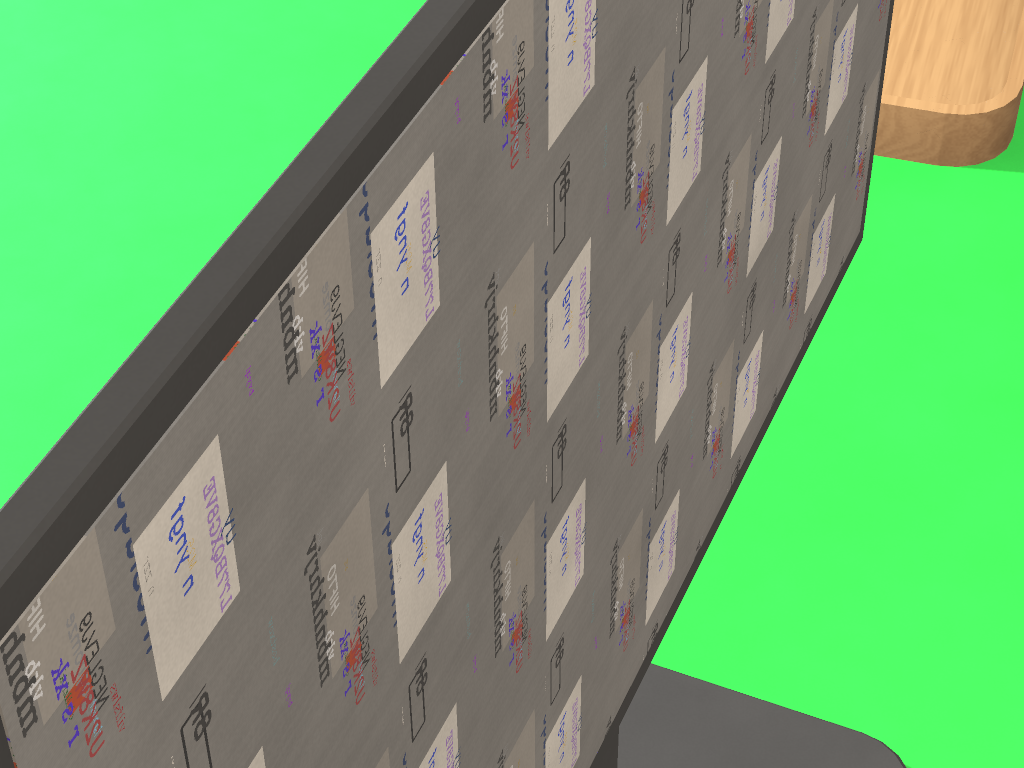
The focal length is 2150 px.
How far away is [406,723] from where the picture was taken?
45.7 centimetres

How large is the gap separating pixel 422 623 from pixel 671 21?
154mm

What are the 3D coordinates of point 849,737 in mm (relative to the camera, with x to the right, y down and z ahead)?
(123, 129, 781)

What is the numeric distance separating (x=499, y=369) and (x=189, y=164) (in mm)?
630

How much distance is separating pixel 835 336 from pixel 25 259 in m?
0.374

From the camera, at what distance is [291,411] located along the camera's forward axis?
0.353m

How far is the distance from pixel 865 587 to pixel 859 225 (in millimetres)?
145

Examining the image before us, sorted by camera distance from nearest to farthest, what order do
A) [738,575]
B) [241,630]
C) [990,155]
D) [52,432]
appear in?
1. [241,630]
2. [738,575]
3. [52,432]
4. [990,155]

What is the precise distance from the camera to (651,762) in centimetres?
77.4

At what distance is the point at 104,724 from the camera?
320mm

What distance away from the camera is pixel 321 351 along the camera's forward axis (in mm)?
358

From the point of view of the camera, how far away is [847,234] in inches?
31.16

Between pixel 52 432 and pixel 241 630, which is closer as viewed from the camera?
pixel 241 630

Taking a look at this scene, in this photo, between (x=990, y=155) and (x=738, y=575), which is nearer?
(x=738, y=575)

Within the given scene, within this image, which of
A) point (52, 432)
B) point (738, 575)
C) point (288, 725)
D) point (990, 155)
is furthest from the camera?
point (990, 155)

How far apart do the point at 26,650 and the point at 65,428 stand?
2.094ft

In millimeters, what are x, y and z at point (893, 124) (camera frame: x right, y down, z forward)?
(184, -125, 1037)

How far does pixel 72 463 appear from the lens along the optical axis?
0.296 metres

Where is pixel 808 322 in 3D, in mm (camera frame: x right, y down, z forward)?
(106, -22, 766)

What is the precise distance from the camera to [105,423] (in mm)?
302

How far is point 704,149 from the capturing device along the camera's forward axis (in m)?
0.560

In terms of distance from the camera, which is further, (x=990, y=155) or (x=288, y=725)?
(x=990, y=155)

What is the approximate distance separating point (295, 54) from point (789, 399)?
351mm
